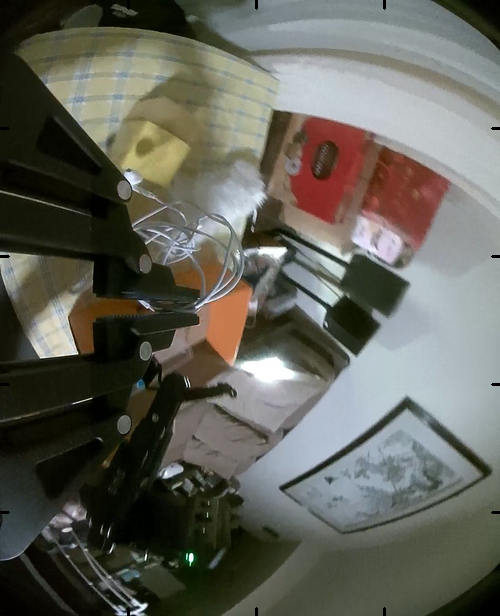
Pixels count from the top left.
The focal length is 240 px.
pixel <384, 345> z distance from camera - 103.7 cm
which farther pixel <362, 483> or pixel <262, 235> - pixel <362, 483>
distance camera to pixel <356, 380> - 117.6 cm
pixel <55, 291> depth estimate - 23.4 cm
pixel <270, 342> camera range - 102.8 cm
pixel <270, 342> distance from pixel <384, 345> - 57.2 cm
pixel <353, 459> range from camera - 128.6 cm
